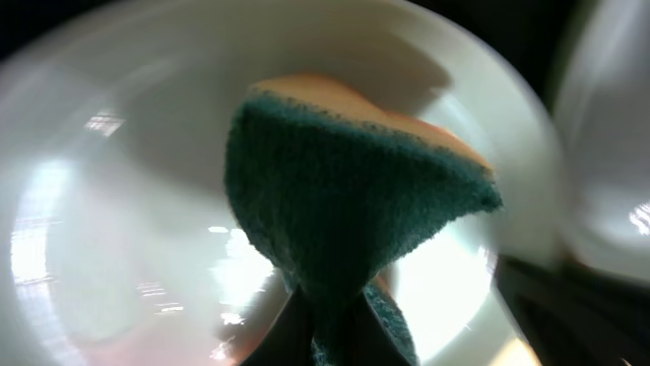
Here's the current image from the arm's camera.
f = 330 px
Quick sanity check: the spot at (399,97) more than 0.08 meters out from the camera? yes
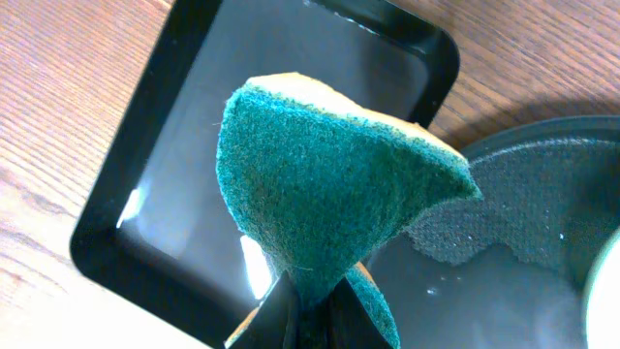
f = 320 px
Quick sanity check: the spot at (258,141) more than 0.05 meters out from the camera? yes
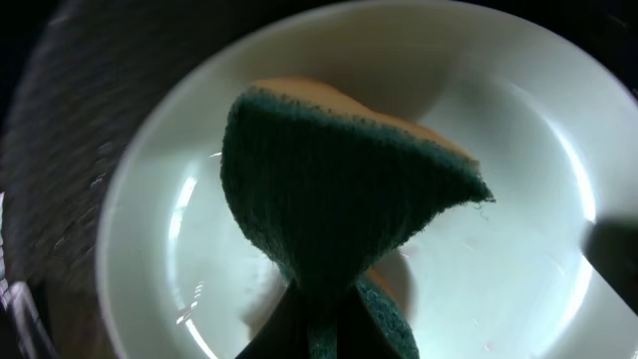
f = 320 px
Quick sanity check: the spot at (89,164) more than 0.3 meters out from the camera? no
